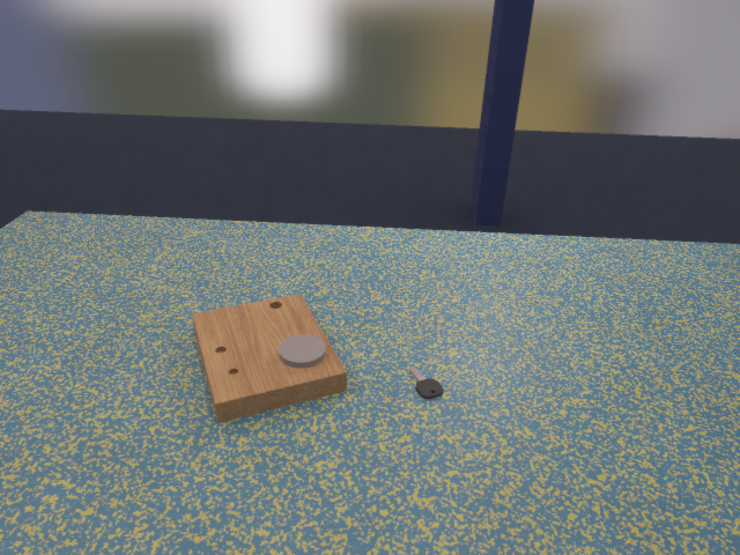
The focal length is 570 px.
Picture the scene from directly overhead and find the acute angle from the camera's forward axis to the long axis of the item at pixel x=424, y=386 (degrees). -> roughly 26°
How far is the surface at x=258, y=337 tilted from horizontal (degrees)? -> roughly 0°
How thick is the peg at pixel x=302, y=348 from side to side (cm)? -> roughly 4.0 centimeters
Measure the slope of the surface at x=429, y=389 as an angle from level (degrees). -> roughly 1°
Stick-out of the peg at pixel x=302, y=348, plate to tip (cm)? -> roughly 0.6 centimeters
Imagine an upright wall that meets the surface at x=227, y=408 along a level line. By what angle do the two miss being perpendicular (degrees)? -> roughly 90°
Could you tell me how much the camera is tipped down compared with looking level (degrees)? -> roughly 29°
